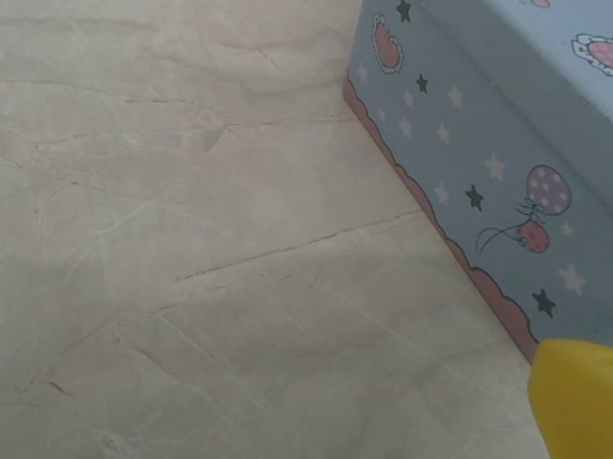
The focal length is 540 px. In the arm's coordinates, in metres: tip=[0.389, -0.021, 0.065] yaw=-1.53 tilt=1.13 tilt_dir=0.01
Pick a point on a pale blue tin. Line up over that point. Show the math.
Pale blue tin: at (511, 98)
Spot straight below the gripper: (251, 433)
Gap right in the picture: about 0.053 m
Gap up in the picture: about 0.054 m
Picture right, in the arm's axes = (cos(yaw), sin(yaw)) = (cos(-1.53), sin(-1.53)) = (0.041, -0.999)
Picture up, in the arm's axes = (-sin(yaw), cos(yaw)) = (0.999, 0.041)
Move = gap right * picture right + gap up * picture up = 0.053 * (0.041, -0.999) + 0.054 * (0.999, 0.041) = (0.056, -0.051) m
Goal = tip + move = (0.389, -0.021) + (0.056, -0.051) = (0.445, -0.072) m
Length of the move = sqrt(0.056^2 + (-0.051)^2) = 0.076 m
Lined up to begin with (within 0.02 m)? 0.076 >= 0.02, so no
